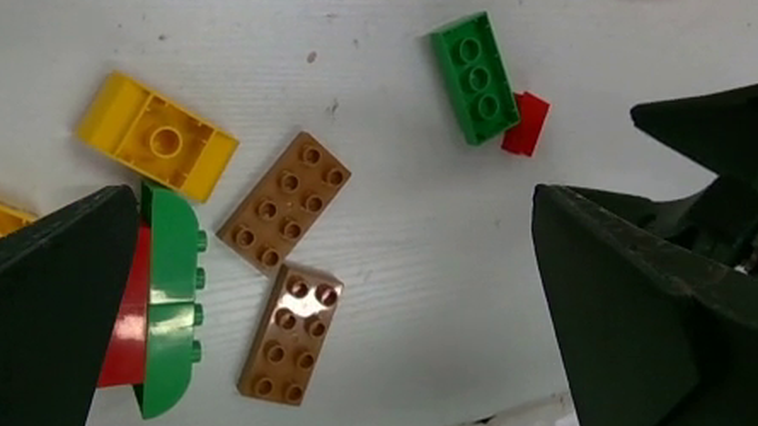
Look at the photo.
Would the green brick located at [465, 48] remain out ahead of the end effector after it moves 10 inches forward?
no

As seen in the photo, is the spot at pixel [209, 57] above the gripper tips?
Yes.

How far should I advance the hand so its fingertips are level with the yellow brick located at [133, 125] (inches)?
3.4 inches ahead.

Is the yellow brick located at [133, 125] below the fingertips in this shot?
No.

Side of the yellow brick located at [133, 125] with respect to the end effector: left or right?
Left, no doubt.

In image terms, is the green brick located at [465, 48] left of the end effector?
no

